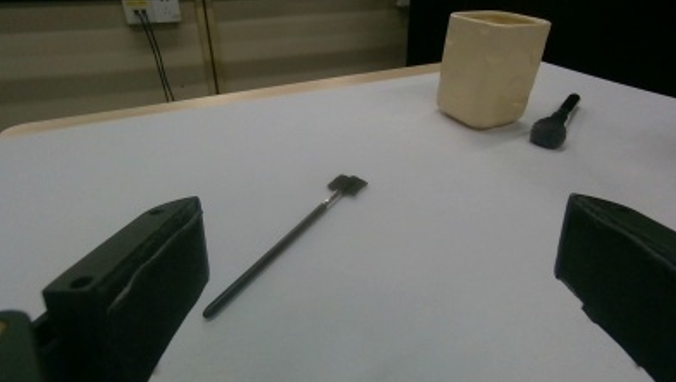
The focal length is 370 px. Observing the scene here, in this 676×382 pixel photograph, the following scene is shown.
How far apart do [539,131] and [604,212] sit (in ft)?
1.104

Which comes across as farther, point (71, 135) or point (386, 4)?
point (386, 4)

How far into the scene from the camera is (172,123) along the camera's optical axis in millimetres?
400

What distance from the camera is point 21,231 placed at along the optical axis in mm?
254

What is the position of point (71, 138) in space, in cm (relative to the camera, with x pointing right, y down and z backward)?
(-25.9, -5.1, -36.4)

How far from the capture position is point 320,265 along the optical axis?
0.233m

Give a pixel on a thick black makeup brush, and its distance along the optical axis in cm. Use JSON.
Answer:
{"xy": [554, 124], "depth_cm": 36.8}

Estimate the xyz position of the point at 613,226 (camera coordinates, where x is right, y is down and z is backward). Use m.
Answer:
(0.055, 0.007, -0.073)

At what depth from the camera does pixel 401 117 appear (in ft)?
1.405

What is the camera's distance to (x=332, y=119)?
418mm

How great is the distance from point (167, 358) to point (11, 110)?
4.732ft

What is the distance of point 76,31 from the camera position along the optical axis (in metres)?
1.178

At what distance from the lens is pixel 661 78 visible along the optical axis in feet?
2.358

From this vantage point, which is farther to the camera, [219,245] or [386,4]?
[386,4]

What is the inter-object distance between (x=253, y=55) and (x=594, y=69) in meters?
1.182

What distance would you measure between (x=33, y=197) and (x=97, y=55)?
119.6cm

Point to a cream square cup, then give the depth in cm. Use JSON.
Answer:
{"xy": [492, 67], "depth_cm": 36.3}

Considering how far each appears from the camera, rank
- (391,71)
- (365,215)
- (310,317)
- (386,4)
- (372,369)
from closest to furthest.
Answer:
1. (372,369)
2. (310,317)
3. (365,215)
4. (391,71)
5. (386,4)

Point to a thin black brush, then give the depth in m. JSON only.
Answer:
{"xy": [281, 245], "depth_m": 0.241}

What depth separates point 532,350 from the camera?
0.612 ft
